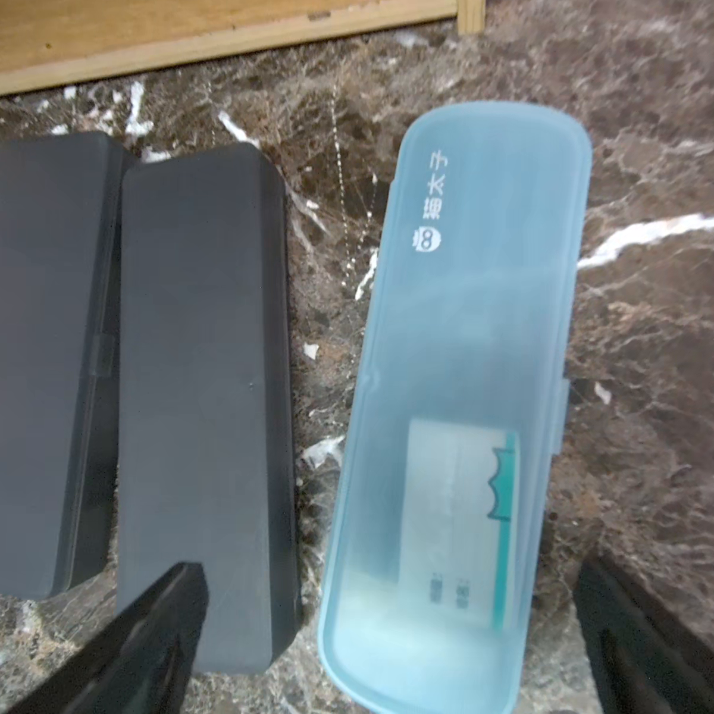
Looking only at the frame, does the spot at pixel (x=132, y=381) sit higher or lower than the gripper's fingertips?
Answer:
Higher
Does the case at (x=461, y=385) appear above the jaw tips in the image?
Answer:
Yes
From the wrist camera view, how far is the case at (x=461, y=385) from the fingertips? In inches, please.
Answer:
About 3.0 inches
